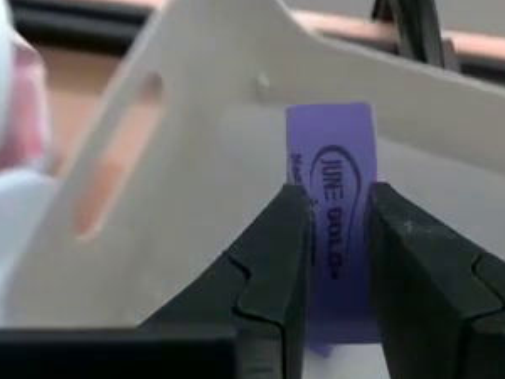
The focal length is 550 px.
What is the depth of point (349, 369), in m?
0.201
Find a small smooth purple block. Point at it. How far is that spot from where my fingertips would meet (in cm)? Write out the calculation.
Where the fingertips would meet: pixel (346, 214), depth ≈ 10.9 cm
Small smooth purple block: pixel (327, 127), depth ≈ 11.4 cm
Forward = object depth − fingertip depth = 11.4 − 10.9 = 0.5 cm
Right of the fingertips ≈ -0.4 cm
Down from the fingertips ≈ -1.7 cm
Total distance = √(forward² + right² + down²) = √(0.5² + (-0.4)² + (-1.7)²) = 1.8 cm
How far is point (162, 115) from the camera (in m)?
0.193
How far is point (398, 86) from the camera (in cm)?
20.4
